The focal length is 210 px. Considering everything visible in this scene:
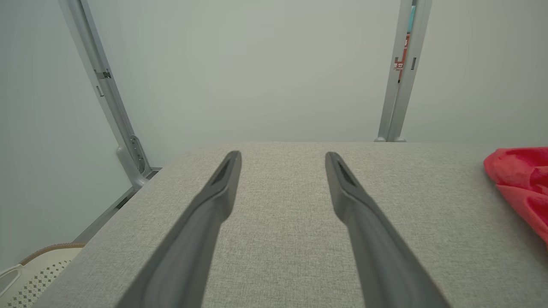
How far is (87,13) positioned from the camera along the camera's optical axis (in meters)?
0.636

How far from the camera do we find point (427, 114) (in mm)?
672

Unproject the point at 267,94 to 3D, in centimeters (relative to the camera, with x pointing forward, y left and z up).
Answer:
(71.2, 1.7, 18.3)

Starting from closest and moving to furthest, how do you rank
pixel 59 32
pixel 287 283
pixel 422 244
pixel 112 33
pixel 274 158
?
pixel 287 283 → pixel 422 244 → pixel 274 158 → pixel 59 32 → pixel 112 33

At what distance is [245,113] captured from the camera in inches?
29.76

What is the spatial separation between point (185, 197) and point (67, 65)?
59.0cm

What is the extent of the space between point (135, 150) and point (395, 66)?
3.321 ft

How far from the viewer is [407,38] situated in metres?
0.585

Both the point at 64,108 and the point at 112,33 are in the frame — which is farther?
the point at 112,33

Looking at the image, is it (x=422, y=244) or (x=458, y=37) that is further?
(x=458, y=37)

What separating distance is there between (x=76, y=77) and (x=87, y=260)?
59.6 centimetres

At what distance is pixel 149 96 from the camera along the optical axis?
2.531ft

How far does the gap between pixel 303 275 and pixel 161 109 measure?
79.1cm

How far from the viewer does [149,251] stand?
0.800ft

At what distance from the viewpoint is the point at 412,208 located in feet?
0.852

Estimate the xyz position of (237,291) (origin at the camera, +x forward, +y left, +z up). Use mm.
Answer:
(196, 33, -137)

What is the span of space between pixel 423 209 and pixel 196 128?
2.467 ft

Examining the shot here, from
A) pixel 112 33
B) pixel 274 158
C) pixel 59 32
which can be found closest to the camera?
pixel 274 158

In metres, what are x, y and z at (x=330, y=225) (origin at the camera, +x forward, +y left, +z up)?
(0.249, -0.068, -0.092)

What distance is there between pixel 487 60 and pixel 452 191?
1.874ft

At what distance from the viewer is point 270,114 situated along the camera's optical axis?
74.5 cm

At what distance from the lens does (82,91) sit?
24.04 inches

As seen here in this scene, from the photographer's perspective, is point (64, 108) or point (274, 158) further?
point (64, 108)
